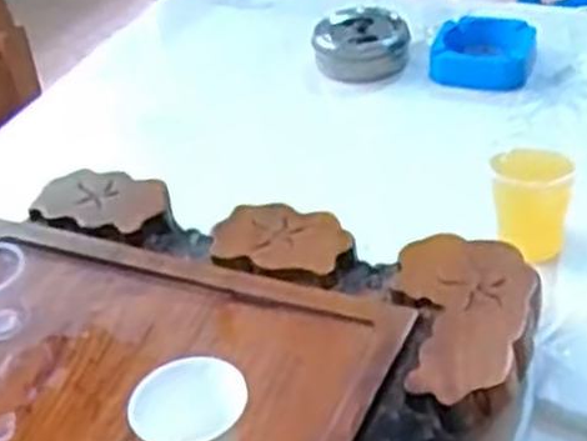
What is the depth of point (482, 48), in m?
0.94
